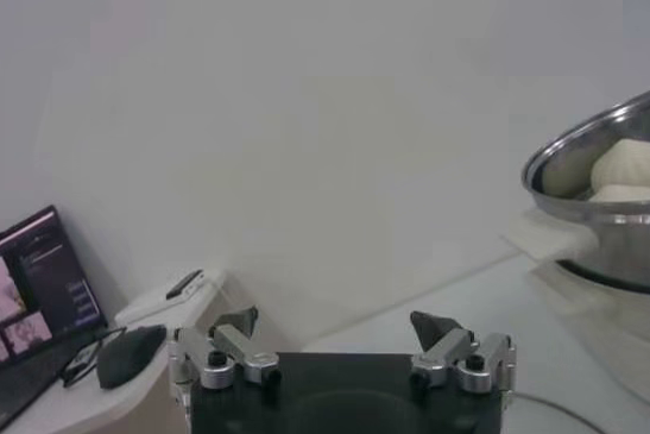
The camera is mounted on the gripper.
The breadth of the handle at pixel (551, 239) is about 0.066 meters.
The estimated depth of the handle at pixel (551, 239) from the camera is 0.313 meters.
